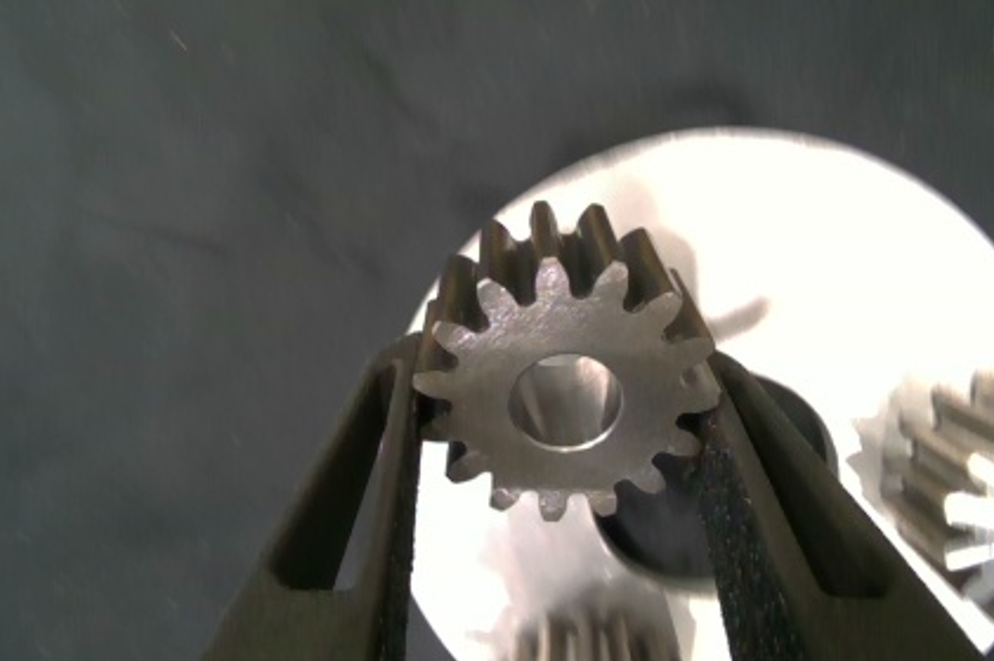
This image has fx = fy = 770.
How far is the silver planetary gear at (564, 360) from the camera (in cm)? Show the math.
True size: about 3.9 cm
Edge pixels: (428, 429), (690, 298)
Size in the image = sqrt((690 - 428)^2 + (429 - 298)^2) = 293 px
Distance = focal length * true size / size in the image = 770 * 3.9 / 293 = 10.2 cm
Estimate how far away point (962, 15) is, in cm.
14.6
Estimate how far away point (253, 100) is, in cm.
16.0
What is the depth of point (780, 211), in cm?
14.7
